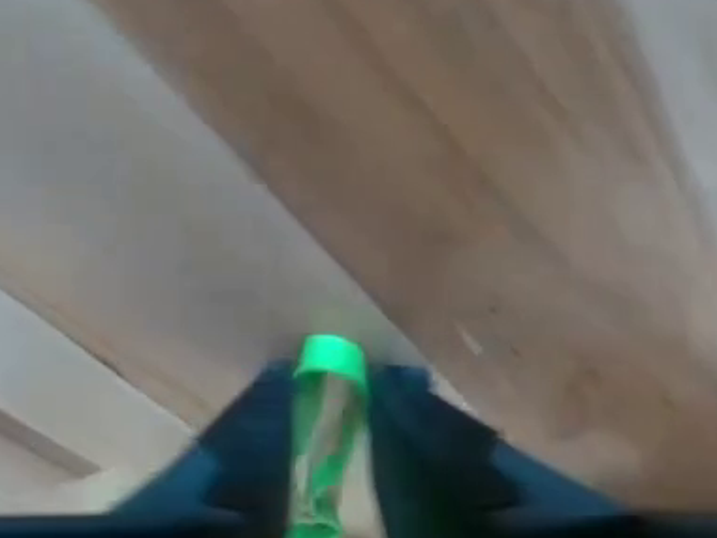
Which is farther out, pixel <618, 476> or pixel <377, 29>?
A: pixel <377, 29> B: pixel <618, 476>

B

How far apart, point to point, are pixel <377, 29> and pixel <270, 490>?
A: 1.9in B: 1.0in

A

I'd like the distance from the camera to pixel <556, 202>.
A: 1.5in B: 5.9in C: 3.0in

C

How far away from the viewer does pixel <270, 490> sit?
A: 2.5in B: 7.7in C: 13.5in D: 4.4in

A

